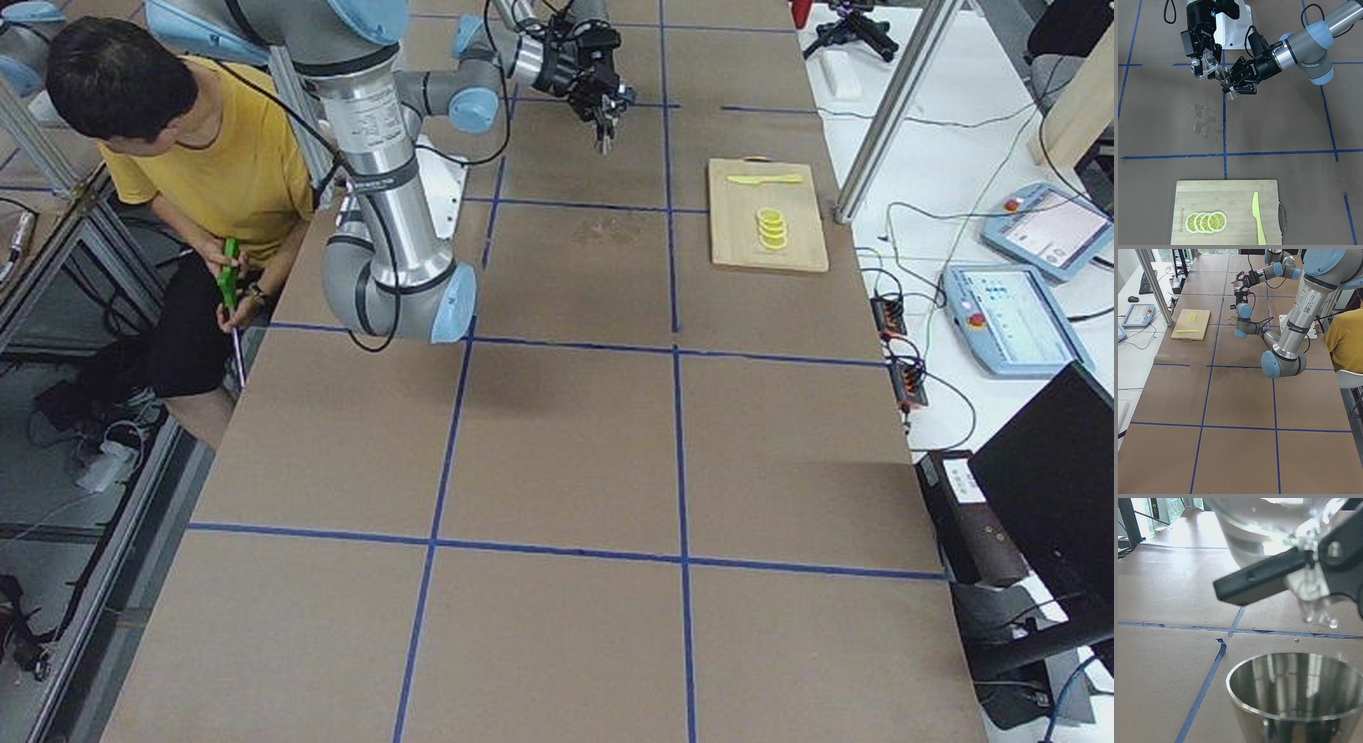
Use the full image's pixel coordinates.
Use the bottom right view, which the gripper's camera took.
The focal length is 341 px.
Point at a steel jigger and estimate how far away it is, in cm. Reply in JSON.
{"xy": [1297, 725], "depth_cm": 15.4}
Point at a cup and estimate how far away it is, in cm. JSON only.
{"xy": [1273, 501], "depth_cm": 15.0}
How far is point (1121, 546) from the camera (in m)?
1.238
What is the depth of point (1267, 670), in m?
0.193
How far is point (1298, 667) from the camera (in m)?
0.196
